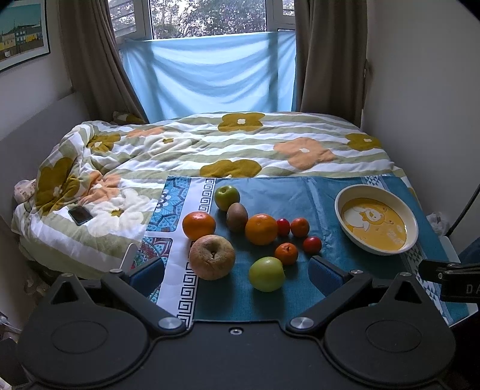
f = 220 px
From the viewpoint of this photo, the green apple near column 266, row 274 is 12.5 inches away.
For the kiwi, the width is 1.6 inches.
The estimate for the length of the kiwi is 2.3 inches.
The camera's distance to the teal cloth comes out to 12.8 inches.
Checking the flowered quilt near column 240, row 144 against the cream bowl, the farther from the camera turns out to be the flowered quilt.
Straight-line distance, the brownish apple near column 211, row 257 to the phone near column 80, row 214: 30.4 inches.
